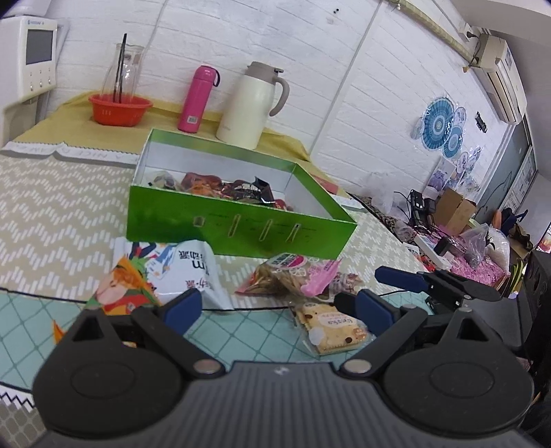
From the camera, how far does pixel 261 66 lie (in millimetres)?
618

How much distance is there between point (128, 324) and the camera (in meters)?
0.077

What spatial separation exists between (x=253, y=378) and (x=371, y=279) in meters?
0.351

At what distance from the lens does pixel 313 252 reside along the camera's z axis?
0.338 meters

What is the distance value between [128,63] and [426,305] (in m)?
0.818

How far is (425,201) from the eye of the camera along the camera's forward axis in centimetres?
120.9

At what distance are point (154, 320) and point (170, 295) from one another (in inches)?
4.57

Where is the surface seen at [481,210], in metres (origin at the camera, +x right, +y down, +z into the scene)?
(1.926, -0.181, 1.964)

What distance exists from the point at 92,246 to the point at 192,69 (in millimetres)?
652

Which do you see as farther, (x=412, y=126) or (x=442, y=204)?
(x=442, y=204)

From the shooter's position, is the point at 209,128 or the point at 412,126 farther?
the point at 412,126

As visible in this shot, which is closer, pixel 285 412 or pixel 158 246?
pixel 285 412

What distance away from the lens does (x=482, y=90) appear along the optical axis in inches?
43.64

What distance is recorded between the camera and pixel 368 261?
1.360 feet

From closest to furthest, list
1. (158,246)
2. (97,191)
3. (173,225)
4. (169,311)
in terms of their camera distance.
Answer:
(169,311)
(158,246)
(173,225)
(97,191)

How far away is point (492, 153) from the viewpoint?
155.6cm

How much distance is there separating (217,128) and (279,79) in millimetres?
251

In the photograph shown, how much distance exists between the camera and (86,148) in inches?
13.79

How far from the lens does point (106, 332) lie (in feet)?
0.209

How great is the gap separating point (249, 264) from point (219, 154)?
0.224 meters

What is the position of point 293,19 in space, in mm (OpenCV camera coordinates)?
(30, -676, 625)

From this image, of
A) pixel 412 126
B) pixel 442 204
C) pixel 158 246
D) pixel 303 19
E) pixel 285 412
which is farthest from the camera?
pixel 442 204

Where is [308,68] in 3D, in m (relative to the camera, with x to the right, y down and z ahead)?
(0.083, -0.552, 0.754)
